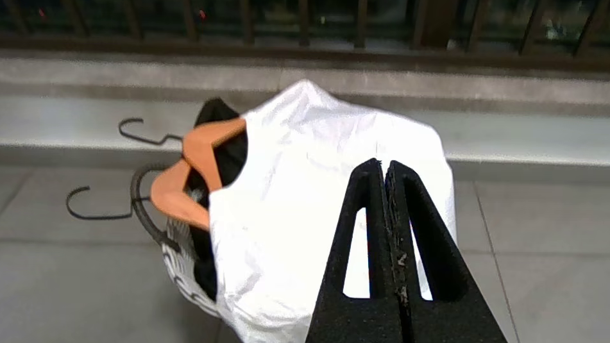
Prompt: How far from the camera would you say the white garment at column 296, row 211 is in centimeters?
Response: 57cm

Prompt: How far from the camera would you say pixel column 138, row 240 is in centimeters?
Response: 98cm

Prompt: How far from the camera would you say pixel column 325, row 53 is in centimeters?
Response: 94cm

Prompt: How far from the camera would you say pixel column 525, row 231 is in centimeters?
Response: 94cm

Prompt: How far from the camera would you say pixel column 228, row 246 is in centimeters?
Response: 51cm

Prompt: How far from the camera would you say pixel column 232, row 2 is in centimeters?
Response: 93cm

